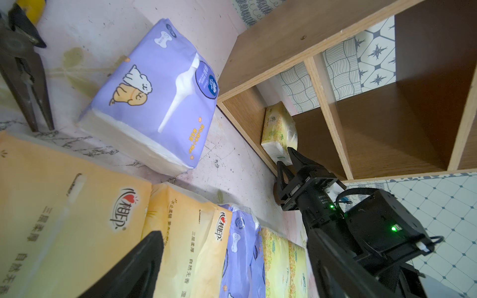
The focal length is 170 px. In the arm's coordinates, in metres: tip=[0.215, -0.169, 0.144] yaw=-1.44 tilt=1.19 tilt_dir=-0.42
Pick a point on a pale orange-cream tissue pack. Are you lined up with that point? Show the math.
Pale orange-cream tissue pack: pixel (192, 222)
Spot straight below the gripper: (133, 235)
Offset right in the picture ≈ 0.031 m
Offset up in the picture ≈ 0.011 m
Picture right, in the arm's axes = (cos(yaw), sin(yaw)) = (cos(-1.44), sin(-1.44)) = (0.130, -0.991)
Picture up, in the arm's axes = (-sin(yaw), cos(yaw)) = (0.991, 0.130)
Move = offset right × picture right + offset up × picture up = 0.031 × (0.130, -0.991) + 0.011 × (0.991, 0.130) = (0.015, -0.029) m
Target = tip + move = (0.215, -0.169) + (0.015, -0.029) = (0.230, -0.198) m
Length of the move = √(0.015² + (-0.029)²) = 0.033 m
Lined up (within 0.02 m)? 0.033 ≥ 0.02, so no
